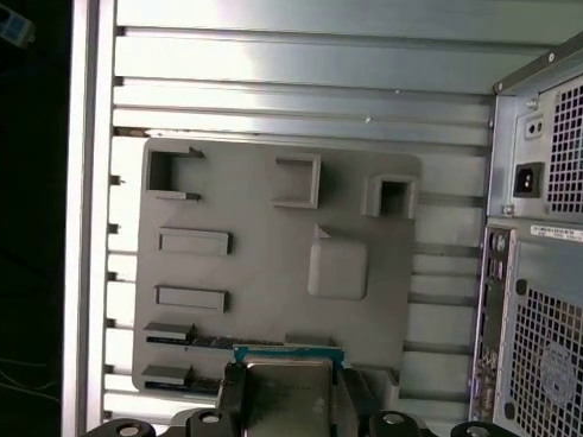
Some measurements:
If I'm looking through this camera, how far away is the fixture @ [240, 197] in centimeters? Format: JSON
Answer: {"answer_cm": 37.1}
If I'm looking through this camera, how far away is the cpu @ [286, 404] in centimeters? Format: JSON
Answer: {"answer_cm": 15.6}
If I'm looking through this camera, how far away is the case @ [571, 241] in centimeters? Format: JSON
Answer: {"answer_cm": 25.1}
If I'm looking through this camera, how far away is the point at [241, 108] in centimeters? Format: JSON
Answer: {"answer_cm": 37.7}
